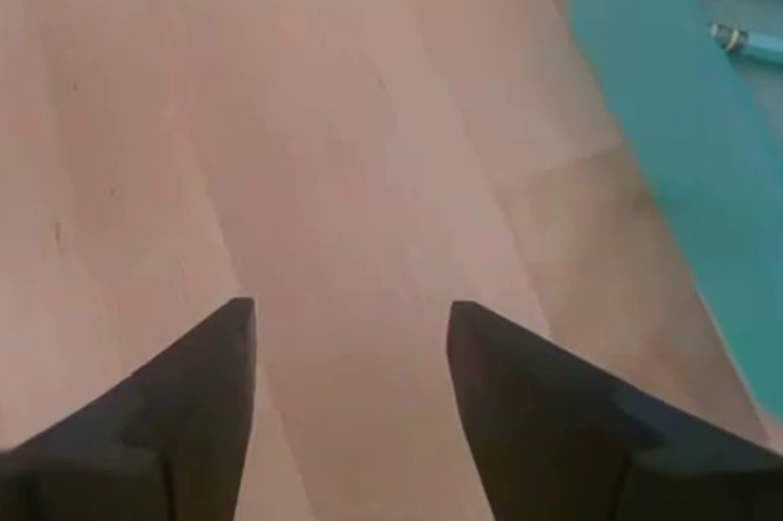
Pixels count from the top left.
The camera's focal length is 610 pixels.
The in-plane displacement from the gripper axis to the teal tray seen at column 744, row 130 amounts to 9.9 cm right and 2.8 cm up.
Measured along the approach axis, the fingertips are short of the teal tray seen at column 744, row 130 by 5.3 cm.
